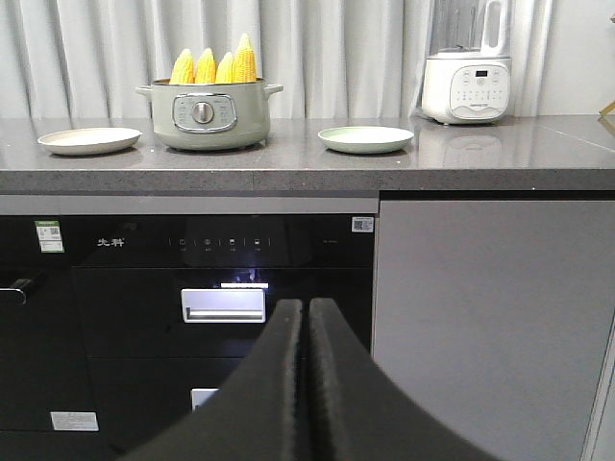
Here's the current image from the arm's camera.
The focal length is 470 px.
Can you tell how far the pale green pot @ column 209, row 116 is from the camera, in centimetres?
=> 90.5
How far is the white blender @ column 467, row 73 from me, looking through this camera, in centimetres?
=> 118.1
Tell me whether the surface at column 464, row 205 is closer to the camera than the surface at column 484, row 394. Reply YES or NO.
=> YES
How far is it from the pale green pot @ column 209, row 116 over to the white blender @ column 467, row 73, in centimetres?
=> 66.2
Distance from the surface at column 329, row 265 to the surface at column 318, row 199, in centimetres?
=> 13.6
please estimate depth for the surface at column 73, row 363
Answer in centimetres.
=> 100.3
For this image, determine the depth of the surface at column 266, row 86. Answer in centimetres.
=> 101.4
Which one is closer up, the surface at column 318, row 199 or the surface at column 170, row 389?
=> surface at column 318, row 199
